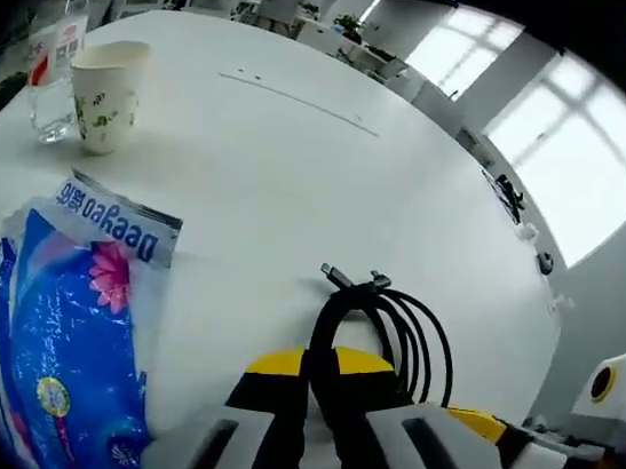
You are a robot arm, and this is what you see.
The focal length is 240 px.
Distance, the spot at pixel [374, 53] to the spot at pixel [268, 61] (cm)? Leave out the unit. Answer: 312.6
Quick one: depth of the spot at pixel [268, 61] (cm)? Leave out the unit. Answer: 40.0
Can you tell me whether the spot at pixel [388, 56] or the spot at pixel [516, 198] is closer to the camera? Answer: spot at pixel [516, 198]
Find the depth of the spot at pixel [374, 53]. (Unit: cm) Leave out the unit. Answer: 251.9
